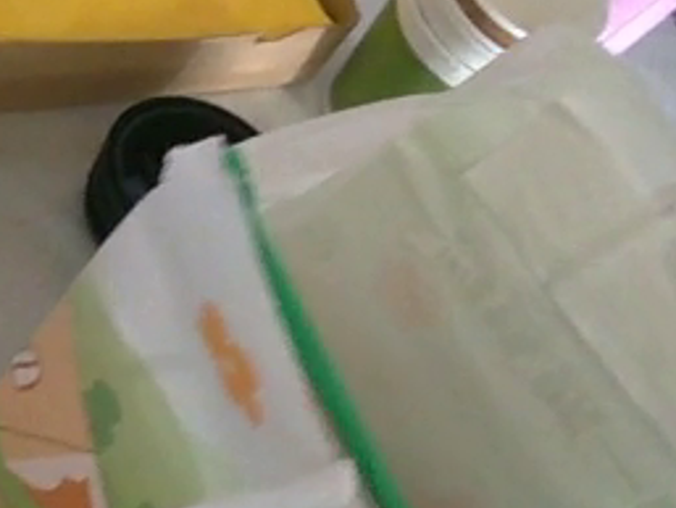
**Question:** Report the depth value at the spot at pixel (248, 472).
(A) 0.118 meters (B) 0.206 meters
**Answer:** B

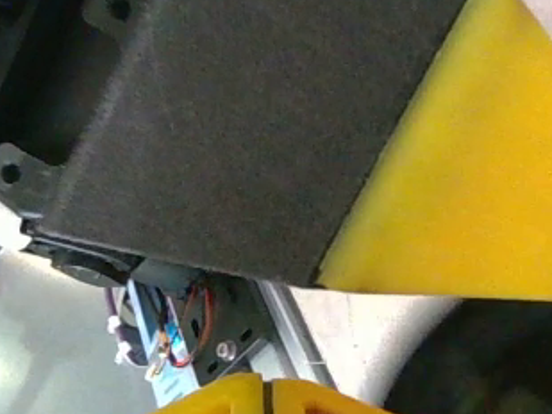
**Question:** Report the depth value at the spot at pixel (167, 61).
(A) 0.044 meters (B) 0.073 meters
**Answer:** B

